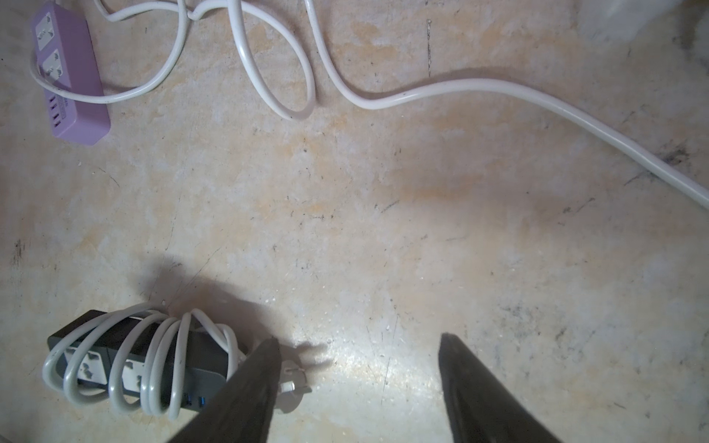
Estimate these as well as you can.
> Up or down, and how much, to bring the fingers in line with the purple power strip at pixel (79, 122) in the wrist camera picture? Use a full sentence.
In the wrist camera image, the vertical offset of the purple power strip at pixel (79, 122) from the gripper's pointing line is 5.1cm up.
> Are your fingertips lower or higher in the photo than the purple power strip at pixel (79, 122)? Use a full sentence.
The fingertips are lower in the photo.
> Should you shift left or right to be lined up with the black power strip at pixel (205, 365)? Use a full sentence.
With respect to the fingers, the black power strip at pixel (205, 365) is located on the left.
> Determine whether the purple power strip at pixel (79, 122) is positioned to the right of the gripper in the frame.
no
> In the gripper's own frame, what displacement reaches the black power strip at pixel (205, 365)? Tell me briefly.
Move 12.6cm left, 10.4cm down and 6.8cm forward.
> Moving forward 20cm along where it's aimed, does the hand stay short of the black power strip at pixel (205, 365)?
no
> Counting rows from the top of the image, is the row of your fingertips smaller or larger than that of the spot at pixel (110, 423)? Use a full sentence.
The row number is smaller for the fingertips.
